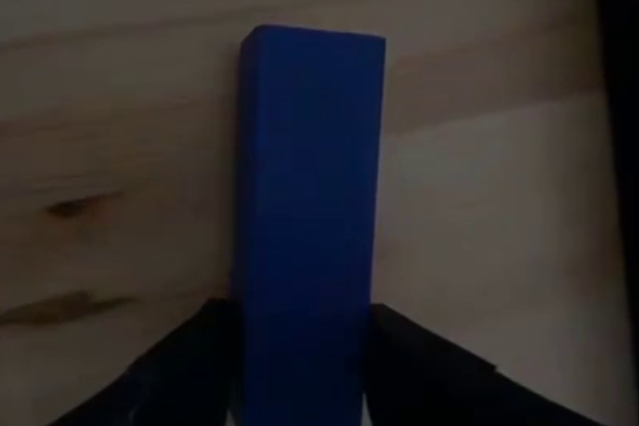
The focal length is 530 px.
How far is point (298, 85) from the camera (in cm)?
9.1
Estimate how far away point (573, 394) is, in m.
0.119
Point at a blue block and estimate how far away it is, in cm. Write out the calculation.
Position in the image: (311, 69)
Edges: (236, 230), (373, 236)
Span in the image = √((373 - 236)² + (236 - 230)²) = 137 px
Actual span ≈ 2.5 cm
Depth = focal length × actual span / span in the image = 530 × 2.5 / 137 = 9.7 cm
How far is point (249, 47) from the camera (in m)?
0.092
